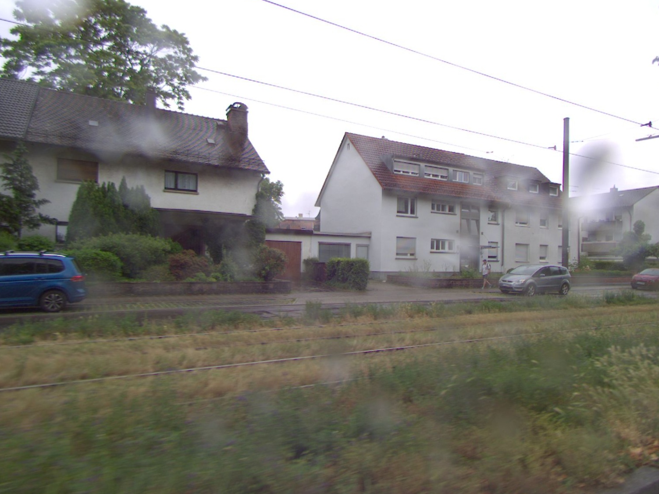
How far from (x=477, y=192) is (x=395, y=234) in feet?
27.0

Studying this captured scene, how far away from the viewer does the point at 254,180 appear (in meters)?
25.0

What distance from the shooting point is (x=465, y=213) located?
32.8 meters

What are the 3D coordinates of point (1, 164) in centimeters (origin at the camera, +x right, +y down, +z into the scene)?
(-1361, -330, 1844)

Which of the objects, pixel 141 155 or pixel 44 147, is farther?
pixel 141 155

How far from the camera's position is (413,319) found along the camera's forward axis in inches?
433

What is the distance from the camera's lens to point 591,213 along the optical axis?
58.4 metres

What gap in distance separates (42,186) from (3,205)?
14.7 feet

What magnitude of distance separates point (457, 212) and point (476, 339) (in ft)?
83.4

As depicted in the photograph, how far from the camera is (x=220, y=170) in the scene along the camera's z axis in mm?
24079

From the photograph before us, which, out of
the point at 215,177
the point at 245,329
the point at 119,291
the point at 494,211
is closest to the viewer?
the point at 245,329

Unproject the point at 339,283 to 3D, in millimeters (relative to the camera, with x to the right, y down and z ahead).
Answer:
(521, 1892, 22939)

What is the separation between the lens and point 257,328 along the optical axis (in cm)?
938

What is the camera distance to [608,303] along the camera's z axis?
632 inches

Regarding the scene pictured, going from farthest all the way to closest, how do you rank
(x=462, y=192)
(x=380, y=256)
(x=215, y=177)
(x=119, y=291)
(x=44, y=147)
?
(x=462, y=192) > (x=380, y=256) > (x=215, y=177) > (x=44, y=147) > (x=119, y=291)

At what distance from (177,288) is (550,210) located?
3284 centimetres

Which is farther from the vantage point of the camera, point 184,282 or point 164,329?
point 184,282

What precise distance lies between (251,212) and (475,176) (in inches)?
779

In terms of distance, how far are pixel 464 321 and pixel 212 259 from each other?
638 inches

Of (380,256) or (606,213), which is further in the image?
(606,213)

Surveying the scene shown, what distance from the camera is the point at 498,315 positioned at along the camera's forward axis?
11810 millimetres

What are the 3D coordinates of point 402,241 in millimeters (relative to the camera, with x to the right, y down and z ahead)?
(5167, -357, 30231)

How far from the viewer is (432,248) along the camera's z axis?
3138 cm
